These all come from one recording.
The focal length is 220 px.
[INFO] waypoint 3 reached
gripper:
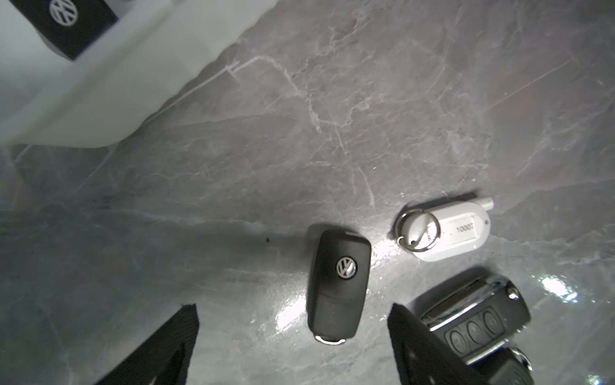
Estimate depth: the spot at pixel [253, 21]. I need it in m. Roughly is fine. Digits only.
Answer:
0.14
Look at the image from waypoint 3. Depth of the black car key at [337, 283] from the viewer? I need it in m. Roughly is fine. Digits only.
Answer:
0.13
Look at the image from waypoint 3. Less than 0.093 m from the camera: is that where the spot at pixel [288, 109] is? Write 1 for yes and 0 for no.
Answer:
0
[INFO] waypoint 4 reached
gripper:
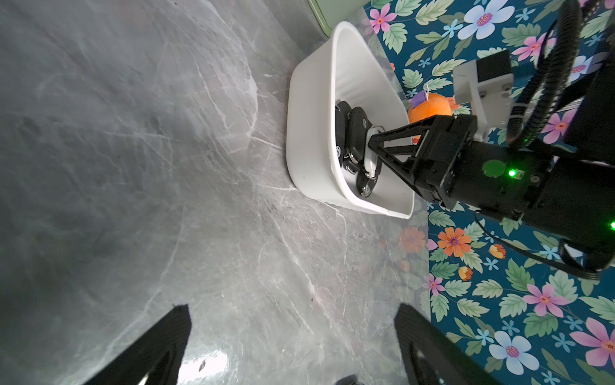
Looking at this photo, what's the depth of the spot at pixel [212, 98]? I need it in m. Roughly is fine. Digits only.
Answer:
0.16
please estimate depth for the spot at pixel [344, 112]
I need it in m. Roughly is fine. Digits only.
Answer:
0.27
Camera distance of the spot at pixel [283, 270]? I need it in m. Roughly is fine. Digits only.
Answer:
0.20
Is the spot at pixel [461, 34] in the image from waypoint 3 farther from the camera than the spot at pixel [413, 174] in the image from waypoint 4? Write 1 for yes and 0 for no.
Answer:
0
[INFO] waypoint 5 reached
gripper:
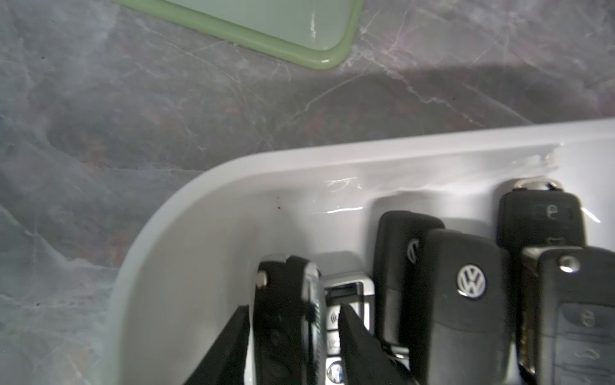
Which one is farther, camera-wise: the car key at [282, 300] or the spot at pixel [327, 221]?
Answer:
spot at pixel [327, 221]
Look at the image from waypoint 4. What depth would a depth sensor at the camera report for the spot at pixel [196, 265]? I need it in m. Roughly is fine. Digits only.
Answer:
0.14
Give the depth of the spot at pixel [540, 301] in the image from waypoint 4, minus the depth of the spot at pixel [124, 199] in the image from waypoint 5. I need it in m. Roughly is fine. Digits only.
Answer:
0.42
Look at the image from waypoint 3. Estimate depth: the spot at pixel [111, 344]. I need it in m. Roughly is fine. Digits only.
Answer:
0.15
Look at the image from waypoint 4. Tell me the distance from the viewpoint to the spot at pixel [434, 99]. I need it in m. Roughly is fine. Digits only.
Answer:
0.50
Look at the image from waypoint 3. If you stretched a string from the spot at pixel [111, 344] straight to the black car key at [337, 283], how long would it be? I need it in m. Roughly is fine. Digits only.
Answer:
0.16
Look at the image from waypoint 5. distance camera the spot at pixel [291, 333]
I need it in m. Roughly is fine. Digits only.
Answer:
0.09
